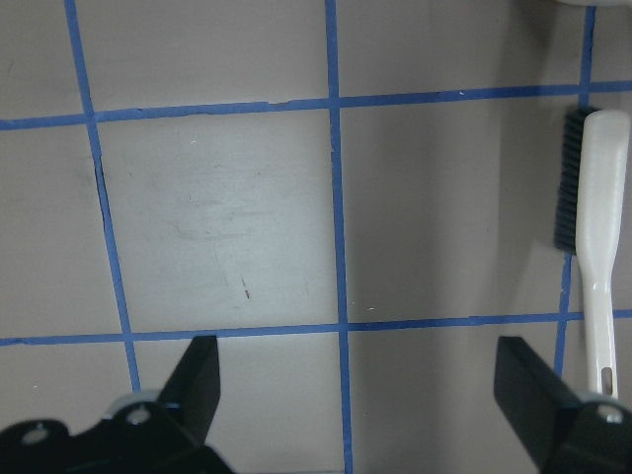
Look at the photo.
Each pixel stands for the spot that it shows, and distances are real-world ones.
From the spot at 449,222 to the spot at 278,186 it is 177 millimetres.
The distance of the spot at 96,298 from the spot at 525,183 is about 463 millimetres.
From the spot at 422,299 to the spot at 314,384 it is 155 millimetres.
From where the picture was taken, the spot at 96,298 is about 495 millimetres away.
